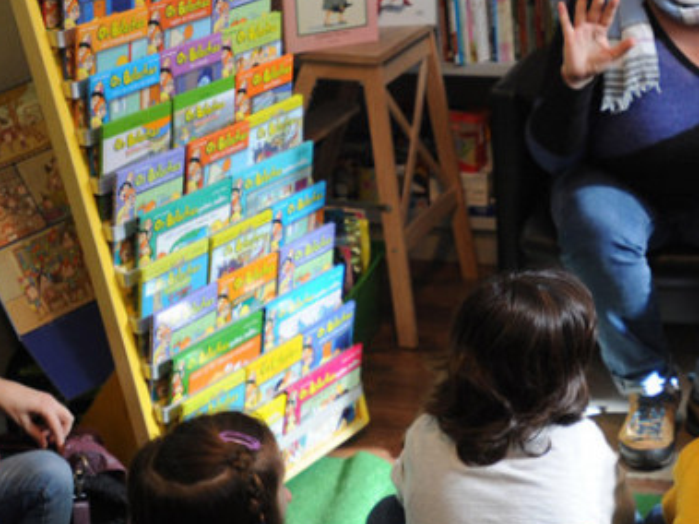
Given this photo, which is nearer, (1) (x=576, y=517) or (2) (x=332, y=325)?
(1) (x=576, y=517)

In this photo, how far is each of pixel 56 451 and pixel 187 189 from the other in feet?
1.68

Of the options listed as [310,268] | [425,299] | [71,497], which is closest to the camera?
[71,497]

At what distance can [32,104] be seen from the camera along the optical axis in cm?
284

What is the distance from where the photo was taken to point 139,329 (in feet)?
8.66

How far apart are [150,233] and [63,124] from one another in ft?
0.78

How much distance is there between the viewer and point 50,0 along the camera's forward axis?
2454 mm

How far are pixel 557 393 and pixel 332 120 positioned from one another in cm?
150

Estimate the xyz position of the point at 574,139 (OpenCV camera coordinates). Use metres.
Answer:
(0.46, -0.25, 2.95)

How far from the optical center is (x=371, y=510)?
270cm

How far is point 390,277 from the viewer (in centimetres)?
350

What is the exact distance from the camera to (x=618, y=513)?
222 centimetres

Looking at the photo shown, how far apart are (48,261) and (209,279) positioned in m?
0.34

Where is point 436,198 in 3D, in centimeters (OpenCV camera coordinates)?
(22, -16, 375)

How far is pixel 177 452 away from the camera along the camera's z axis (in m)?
1.77

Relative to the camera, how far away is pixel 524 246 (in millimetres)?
3115

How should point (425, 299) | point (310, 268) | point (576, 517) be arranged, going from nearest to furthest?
1. point (576, 517)
2. point (310, 268)
3. point (425, 299)

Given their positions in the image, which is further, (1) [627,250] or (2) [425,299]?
(2) [425,299]

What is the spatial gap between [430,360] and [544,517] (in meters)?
1.36

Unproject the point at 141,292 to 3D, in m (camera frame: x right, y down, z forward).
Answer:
(-0.36, 0.05, 2.61)

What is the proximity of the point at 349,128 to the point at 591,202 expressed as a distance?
1238 mm

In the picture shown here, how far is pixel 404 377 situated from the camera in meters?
3.37

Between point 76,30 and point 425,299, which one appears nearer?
point 76,30
